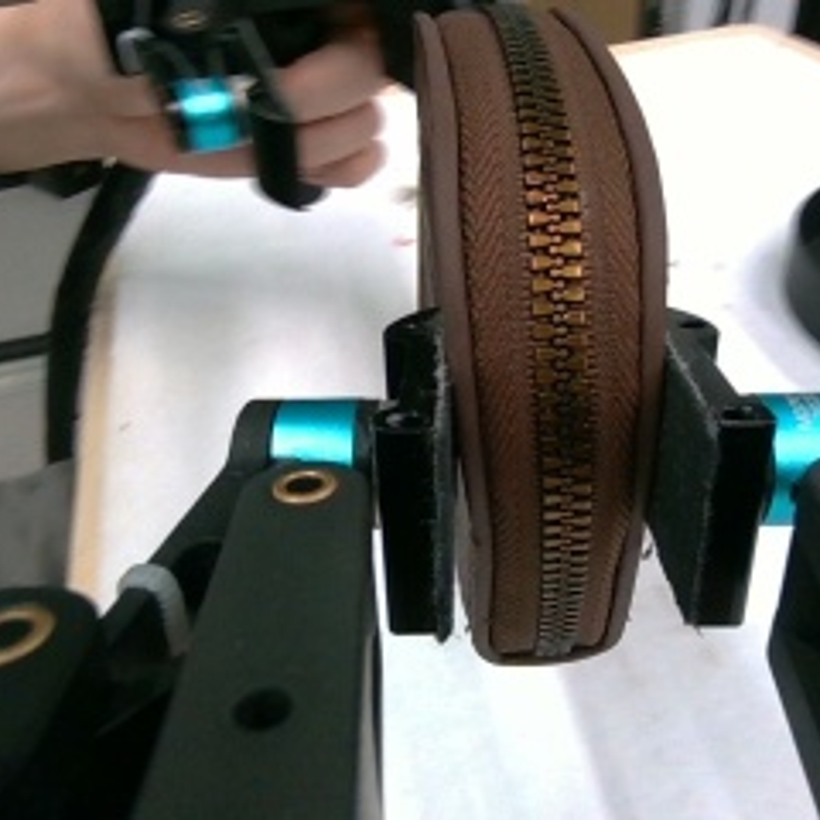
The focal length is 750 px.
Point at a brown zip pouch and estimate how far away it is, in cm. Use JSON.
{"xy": [541, 230], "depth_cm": 8.7}
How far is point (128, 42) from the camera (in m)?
0.180
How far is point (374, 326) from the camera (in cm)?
33.2
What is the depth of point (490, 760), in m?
0.186
